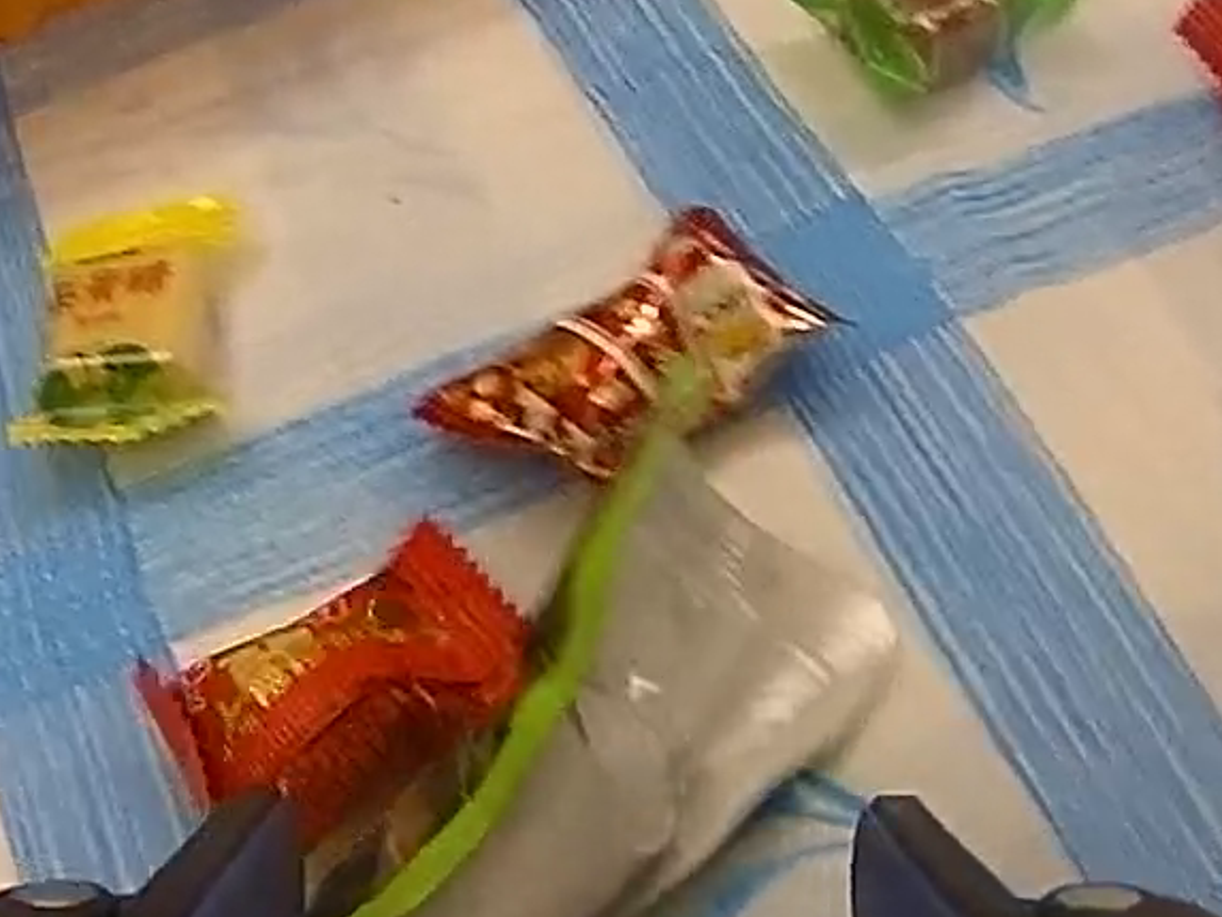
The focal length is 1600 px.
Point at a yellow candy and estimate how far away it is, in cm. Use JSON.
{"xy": [122, 338], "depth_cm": 21.9}
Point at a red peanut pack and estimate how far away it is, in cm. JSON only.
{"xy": [625, 372], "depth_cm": 20.5}
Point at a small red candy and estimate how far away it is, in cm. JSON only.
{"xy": [348, 692], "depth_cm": 17.6}
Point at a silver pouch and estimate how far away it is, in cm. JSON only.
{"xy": [625, 775], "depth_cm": 17.7}
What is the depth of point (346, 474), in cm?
21.8
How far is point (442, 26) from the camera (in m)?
0.267
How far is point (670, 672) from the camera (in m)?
0.185
